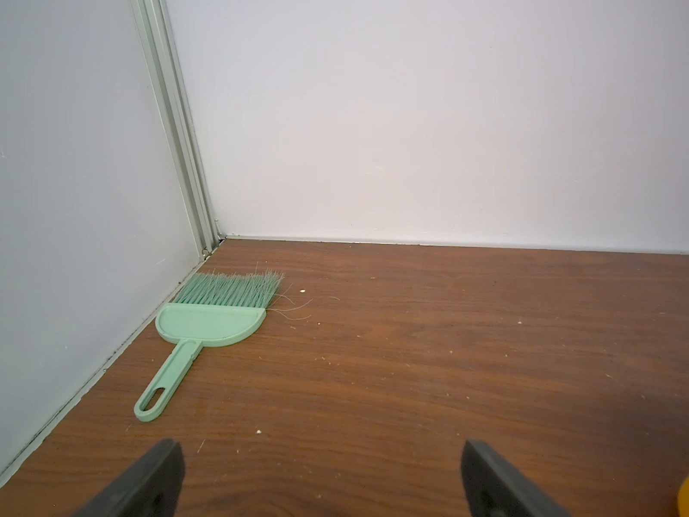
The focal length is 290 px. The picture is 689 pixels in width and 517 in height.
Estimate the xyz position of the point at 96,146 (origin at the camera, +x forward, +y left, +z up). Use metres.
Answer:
(0.300, 0.270, 0.113)

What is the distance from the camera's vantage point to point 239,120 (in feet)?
1.44

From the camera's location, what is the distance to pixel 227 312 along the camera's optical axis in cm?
31.7

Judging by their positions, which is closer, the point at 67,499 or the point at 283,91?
the point at 67,499

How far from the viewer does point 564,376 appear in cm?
26.2

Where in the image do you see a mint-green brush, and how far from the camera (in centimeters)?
(212, 322), 30.3 centimeters

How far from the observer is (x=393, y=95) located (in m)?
0.42

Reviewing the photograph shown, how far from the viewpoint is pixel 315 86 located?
1.370ft

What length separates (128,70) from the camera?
13.57 inches

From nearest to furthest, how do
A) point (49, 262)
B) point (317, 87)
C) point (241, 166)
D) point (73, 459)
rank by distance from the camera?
point (73, 459) → point (49, 262) → point (317, 87) → point (241, 166)

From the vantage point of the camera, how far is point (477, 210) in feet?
1.55

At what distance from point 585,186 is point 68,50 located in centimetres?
63.6

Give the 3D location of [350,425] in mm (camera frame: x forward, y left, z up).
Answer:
(217, -4, -121)

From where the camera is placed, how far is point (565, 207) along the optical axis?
460 mm

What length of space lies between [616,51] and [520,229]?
0.21m

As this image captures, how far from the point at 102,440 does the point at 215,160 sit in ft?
1.26

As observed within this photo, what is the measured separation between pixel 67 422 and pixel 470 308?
399 millimetres

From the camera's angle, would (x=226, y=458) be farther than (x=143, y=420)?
No
